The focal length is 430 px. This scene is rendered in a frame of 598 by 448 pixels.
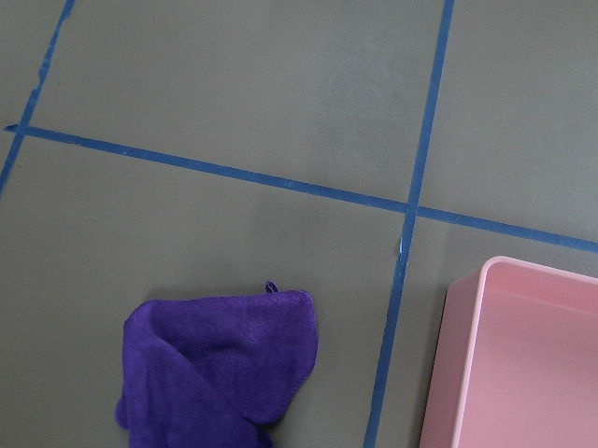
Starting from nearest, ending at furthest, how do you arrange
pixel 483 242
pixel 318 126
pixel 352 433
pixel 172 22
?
pixel 352 433 → pixel 483 242 → pixel 318 126 → pixel 172 22

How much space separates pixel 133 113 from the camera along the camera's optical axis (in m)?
0.443

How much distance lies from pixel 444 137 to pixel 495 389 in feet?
0.784

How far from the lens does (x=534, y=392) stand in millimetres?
377

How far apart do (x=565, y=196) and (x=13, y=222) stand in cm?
53.8

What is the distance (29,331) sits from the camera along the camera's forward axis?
40.2cm

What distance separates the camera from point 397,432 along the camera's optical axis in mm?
378

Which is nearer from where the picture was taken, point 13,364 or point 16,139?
point 13,364

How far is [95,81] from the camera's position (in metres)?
0.452

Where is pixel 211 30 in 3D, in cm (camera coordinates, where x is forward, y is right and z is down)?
(46.1, -9.4, -20.6)

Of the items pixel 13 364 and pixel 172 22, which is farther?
pixel 172 22

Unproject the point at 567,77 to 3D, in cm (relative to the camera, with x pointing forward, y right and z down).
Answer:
(44.0, 27.3, -14.9)

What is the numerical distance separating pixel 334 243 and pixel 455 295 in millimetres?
117

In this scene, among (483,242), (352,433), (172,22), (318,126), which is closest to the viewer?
(352,433)

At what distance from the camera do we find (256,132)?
436 millimetres

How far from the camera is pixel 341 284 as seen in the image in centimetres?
40.5

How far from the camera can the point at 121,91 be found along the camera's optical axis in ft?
1.473

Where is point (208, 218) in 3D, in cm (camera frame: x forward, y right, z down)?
(42.0, -8.9, -0.4)

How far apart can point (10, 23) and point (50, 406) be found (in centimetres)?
40.3

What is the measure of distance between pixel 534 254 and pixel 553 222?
0.121 feet

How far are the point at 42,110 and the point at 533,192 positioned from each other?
19.72 inches

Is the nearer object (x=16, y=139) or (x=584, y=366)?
(x=584, y=366)

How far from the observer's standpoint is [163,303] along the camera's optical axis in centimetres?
38.2
